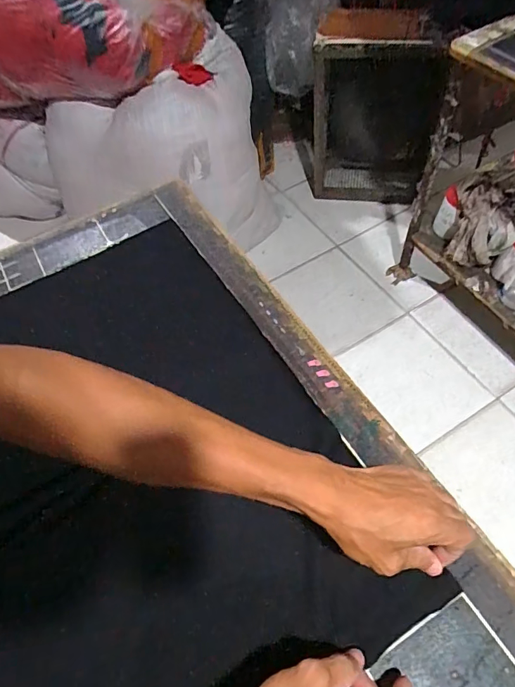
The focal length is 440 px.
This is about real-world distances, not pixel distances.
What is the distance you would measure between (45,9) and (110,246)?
93.6 cm

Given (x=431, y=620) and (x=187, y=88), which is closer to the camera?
(x=431, y=620)

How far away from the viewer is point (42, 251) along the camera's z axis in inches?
26.40

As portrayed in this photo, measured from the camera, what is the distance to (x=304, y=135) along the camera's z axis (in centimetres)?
216.0

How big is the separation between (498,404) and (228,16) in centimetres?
155.6

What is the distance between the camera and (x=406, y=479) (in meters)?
0.34

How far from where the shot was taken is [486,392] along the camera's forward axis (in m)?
1.33

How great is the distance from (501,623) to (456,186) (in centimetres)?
127.5

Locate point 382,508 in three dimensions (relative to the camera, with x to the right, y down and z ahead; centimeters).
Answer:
(9.4, 12.4, 31.4)

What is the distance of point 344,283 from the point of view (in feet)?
5.18

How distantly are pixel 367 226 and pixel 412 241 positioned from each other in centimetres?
36.2

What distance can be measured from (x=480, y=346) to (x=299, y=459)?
131.2 cm

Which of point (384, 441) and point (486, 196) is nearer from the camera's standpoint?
point (384, 441)

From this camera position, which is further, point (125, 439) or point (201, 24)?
point (201, 24)

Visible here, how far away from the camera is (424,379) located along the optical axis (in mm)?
1373

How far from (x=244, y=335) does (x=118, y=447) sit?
249 mm

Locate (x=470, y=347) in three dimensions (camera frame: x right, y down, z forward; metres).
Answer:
(0.708, 0.017, 1.421)

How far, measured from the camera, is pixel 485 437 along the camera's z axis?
4.075 feet

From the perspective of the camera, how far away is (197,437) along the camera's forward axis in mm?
316

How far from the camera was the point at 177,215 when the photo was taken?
0.69 meters

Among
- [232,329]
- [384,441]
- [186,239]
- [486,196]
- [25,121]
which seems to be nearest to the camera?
[384,441]

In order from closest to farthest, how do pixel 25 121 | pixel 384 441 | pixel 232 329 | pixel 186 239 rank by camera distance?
pixel 384 441
pixel 232 329
pixel 186 239
pixel 25 121

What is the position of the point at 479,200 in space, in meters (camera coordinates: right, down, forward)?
(0.630, -0.401, 1.243)
